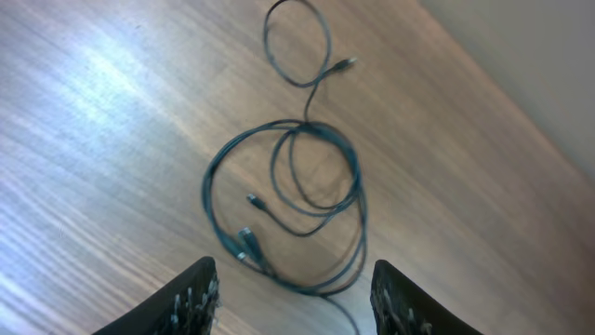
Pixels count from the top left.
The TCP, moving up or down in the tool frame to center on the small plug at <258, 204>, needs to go 12.1 cm down.
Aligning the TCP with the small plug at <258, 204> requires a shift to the left.
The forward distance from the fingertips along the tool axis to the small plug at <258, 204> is 22.8 cm.
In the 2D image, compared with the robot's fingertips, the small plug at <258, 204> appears higher.
